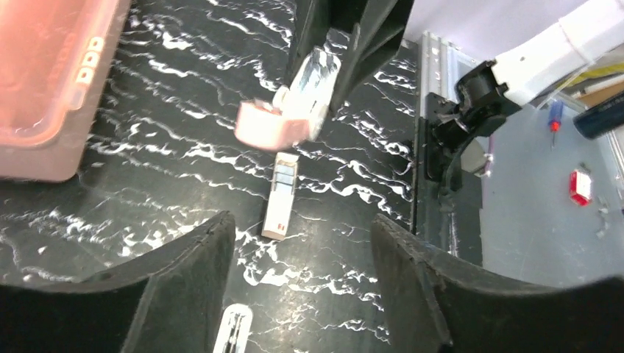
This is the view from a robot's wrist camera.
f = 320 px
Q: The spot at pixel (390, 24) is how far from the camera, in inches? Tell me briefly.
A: Measured from the camera, the spot at pixel (390, 24) is 8.3 in away.
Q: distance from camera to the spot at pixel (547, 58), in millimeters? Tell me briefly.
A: Seen from the camera, the spot at pixel (547, 58) lies at a depth of 391 mm.
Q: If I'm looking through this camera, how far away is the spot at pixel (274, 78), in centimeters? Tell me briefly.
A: Looking through the camera, the spot at pixel (274, 78) is about 50.6 cm away.
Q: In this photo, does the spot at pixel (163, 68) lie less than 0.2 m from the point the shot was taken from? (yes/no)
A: No.
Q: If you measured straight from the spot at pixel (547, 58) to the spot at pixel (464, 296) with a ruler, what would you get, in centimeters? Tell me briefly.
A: From the spot at pixel (547, 58) to the spot at pixel (464, 296) it is 46.1 cm.
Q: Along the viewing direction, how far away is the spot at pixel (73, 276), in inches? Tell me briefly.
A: Along the camera's viewing axis, the spot at pixel (73, 276) is 12.1 in out.
